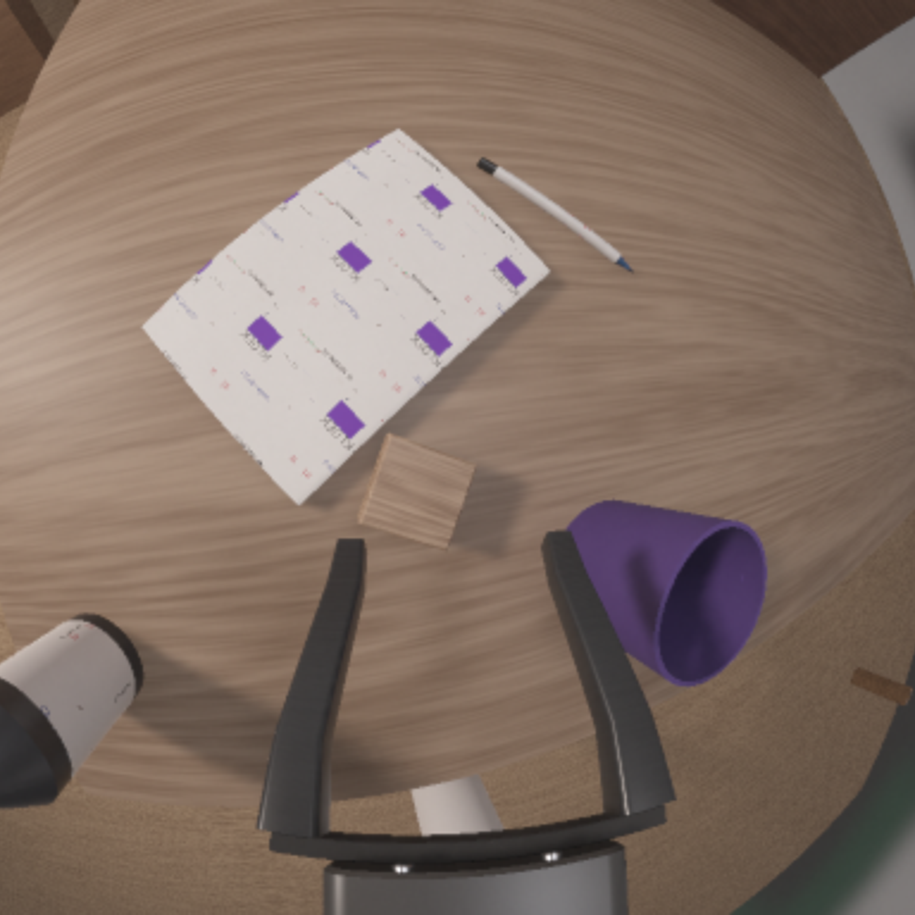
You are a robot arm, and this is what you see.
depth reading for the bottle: 12.1 cm
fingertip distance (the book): 15.2 cm
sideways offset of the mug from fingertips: right: 16.3 cm
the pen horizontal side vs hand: right
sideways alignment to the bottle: left: 18.8 cm
